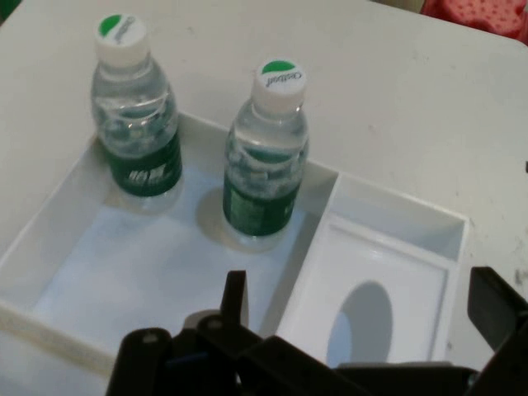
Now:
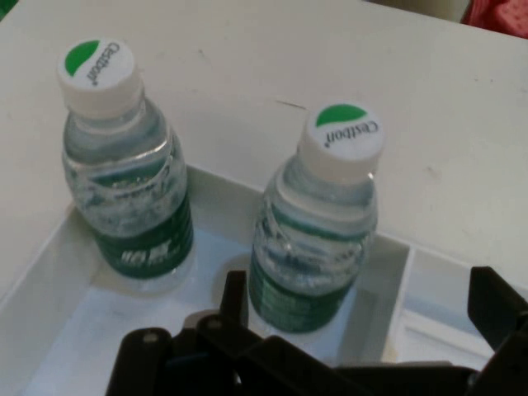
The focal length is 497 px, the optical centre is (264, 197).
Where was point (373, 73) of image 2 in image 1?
[331, 49]
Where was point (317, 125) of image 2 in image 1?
[262, 73]
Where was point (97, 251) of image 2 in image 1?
[108, 179]
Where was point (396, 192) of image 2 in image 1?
[342, 144]
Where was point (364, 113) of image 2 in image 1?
[293, 67]
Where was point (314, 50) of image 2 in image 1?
[284, 30]
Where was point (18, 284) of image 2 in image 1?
[56, 190]
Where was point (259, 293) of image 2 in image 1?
[229, 203]
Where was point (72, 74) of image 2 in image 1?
[103, 36]
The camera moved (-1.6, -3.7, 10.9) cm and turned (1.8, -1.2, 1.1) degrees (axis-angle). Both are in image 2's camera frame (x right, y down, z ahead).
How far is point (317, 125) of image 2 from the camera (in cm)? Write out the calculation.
Match in image 1: (262, 73)
Lens distortion: small
Without the rotation = (262, 73) rotated by (-1.8, 1.2, -1.1) degrees = (270, 89)
Disparity in x = 270 - 317 = -47 px
Pixels from centre = 270 - 264 = 6 px
Depth = (focal length · move right - pixels from centre · move ahead) / disparity = (497 · (-1.6) - 6 · 10.9) / (-47) = (-795.2 - 65.4) / (-47) = -860.6 / (-47) = 18.3 cm
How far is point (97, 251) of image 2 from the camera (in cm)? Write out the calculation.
Match in image 1: (108, 179)
Lens distortion: small
Without the rotation = (108, 179) rotated by (-1.8, 1.2, -1.1) degrees = (119, 198)
Disparity in y = 198 - 251 = -53 px
Pixels from centre = 198 - 197 = 1 px
Depth = (focal length · move down - pixels from centre · move ahead) / disparity = (497 · (-3.7) - 1 · 10.9) / (-53) = (-1838.9 - 10.9) / (-53) = -1849.8 / (-53) = 34.9 cm
